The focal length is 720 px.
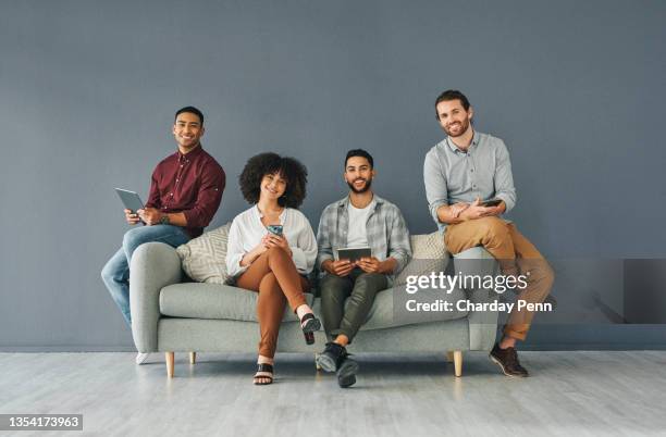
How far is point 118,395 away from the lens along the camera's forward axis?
121 inches

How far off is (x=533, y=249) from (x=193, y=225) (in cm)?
180

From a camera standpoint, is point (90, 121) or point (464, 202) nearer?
point (464, 202)

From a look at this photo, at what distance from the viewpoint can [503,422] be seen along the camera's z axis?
255cm

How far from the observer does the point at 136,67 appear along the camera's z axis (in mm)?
4445

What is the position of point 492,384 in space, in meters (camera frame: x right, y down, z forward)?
(0.72, 0.75, 3.27)

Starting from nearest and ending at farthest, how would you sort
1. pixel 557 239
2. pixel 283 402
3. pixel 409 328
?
pixel 283 402, pixel 409 328, pixel 557 239

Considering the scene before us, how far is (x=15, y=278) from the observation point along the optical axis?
14.4 ft

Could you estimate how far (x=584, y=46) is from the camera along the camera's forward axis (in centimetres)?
442

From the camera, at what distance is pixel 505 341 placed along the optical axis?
3.57 m

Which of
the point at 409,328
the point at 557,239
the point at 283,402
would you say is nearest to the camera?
the point at 283,402

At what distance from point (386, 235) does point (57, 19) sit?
2.44 meters

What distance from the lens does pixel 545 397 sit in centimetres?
297

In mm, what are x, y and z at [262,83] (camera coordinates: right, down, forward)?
(-432, -834, 4453)

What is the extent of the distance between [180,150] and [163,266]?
82 centimetres

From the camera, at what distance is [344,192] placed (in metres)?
4.41

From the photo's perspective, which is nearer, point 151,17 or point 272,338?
point 272,338

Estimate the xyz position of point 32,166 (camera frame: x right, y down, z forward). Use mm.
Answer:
(-1834, -315, 4410)

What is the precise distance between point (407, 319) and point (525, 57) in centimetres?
196

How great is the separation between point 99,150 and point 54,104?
15.5 inches

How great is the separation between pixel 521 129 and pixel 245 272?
1971mm

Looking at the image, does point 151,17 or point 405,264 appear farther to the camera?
point 151,17

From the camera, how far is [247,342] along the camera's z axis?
11.3 ft
